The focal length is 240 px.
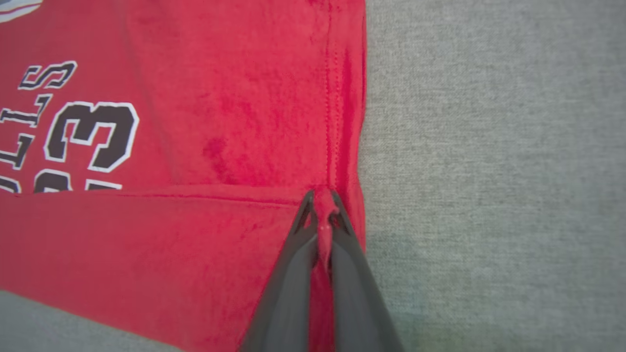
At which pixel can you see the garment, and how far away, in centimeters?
[220,97], 12.7 centimeters

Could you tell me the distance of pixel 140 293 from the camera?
11.6 centimetres

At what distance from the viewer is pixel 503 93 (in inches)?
4.00

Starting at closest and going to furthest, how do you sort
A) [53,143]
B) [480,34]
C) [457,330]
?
[457,330], [480,34], [53,143]

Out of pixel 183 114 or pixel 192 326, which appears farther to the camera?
pixel 183 114

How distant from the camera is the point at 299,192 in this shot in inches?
4.21

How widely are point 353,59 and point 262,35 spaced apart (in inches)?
2.14

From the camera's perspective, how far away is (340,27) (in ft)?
0.39

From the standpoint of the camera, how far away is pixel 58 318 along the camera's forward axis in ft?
0.45

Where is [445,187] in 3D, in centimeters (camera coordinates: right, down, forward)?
(5.6, 0.5, 9.9)

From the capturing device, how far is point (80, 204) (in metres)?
0.14

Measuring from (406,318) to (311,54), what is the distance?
12.8cm

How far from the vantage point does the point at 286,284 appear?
0.06 meters

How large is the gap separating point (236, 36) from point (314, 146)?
0.08 metres

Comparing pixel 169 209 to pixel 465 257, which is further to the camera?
pixel 169 209

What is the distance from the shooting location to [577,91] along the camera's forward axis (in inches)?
3.76

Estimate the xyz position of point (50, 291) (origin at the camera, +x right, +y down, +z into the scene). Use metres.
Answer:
(-0.151, 0.067, 0.129)

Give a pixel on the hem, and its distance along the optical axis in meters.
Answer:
(338, 97), 0.113 meters

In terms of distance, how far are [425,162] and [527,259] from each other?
5.3 cm
